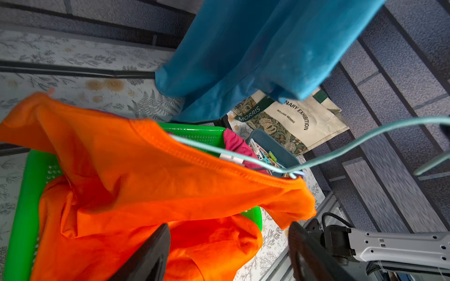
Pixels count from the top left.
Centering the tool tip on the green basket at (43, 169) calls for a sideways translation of 25 cm left.
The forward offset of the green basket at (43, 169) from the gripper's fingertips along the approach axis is 11 cm.
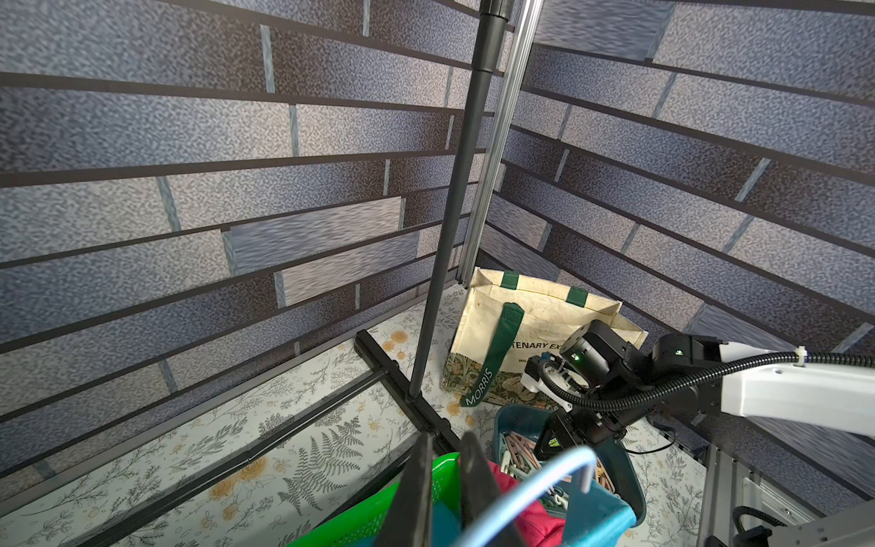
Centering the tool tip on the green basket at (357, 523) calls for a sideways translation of 10 cm left.
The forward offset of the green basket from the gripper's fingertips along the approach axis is 14 cm.
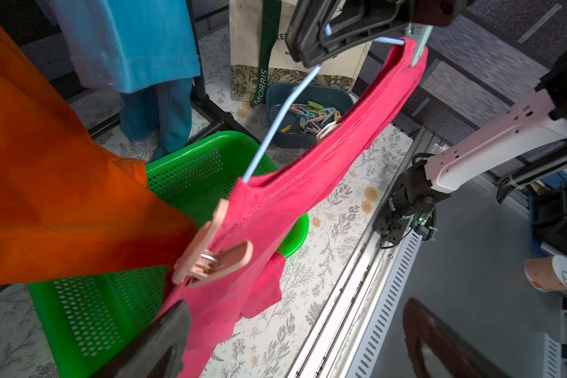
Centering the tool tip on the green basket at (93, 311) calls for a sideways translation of 30 cm left.
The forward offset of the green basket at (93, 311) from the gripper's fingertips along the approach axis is 15 cm.
